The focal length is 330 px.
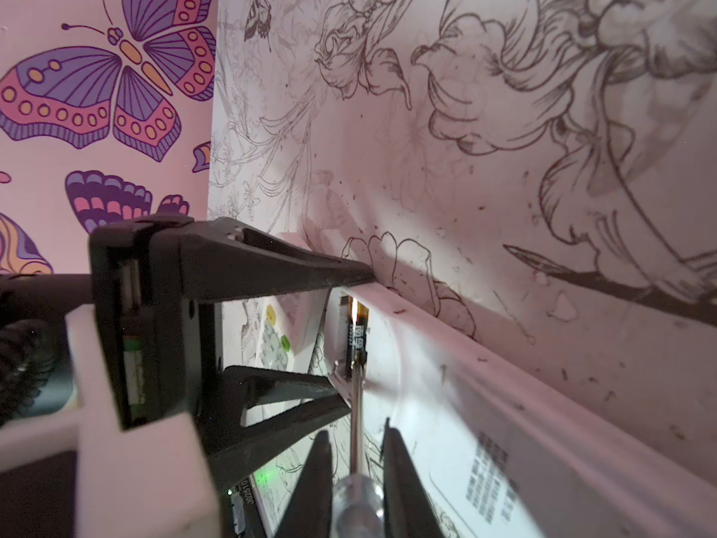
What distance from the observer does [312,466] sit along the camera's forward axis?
0.077 meters

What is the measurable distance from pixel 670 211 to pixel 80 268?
1.924 feet

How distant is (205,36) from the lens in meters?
0.403

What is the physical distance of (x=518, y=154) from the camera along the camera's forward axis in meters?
0.101

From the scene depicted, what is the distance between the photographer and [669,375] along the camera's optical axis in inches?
3.04

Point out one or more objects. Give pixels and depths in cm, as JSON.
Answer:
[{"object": "screwdriver", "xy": [357, 503], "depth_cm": 6.8}]

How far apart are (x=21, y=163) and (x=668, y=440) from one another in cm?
55.7

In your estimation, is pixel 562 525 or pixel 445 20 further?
pixel 445 20

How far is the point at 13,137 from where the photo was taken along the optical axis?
0.355 m

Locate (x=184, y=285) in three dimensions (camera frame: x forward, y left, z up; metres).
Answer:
(0.115, 0.060, -0.005)

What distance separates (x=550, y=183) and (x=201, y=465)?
10.8cm

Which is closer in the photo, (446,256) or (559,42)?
(559,42)

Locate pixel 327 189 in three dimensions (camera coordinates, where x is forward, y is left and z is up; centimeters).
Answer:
(19.1, 1.8, 4.3)

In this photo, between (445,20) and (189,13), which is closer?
(445,20)

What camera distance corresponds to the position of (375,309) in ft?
0.455

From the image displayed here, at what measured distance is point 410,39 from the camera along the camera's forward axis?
0.132 metres

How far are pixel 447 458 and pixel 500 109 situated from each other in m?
0.109

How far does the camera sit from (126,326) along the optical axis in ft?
0.371
